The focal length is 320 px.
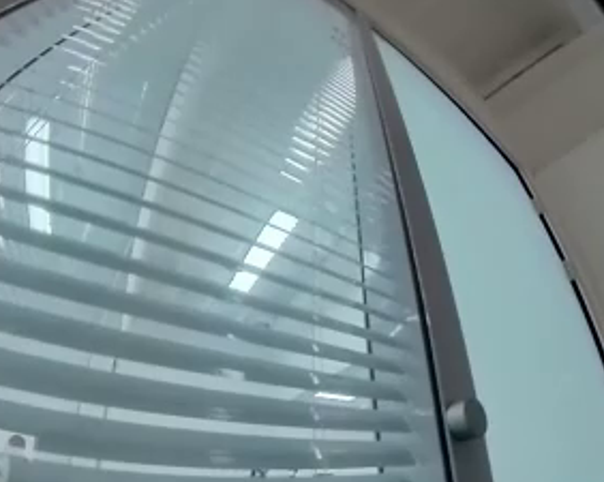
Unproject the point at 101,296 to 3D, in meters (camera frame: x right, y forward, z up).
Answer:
(-0.101, 0.155, -0.023)

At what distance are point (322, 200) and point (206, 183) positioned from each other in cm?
10.3

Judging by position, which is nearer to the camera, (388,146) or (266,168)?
(266,168)

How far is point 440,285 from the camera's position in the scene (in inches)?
10.80

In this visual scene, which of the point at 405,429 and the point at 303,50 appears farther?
the point at 303,50

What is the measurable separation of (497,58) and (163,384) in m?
2.959

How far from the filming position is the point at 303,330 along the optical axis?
18.8 cm

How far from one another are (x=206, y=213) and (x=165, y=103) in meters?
0.117

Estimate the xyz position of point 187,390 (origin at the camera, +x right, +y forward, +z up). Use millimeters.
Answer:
(-58, 145, -69)

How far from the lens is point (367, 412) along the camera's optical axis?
168 mm

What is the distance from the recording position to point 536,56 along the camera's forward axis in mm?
1997

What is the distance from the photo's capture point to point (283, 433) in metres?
0.146

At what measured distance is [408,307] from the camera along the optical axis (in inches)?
9.59

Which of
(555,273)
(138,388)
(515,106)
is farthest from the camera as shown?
(515,106)

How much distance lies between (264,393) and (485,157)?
43.49 inches

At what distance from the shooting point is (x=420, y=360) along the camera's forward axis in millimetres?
213

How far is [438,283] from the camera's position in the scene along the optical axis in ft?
0.902

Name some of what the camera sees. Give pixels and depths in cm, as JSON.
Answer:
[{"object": "small round knob", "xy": [463, 418], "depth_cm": 17.3}]
